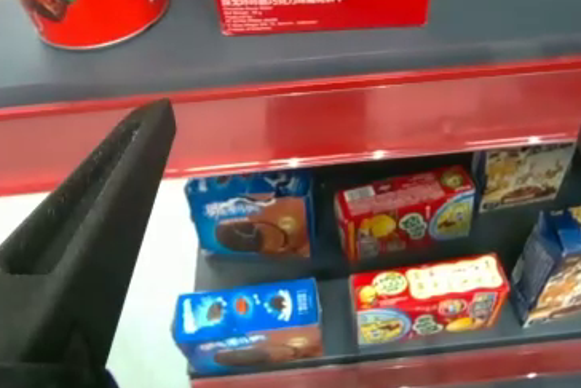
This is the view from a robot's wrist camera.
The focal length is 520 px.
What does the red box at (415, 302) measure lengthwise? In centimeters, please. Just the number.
14.3
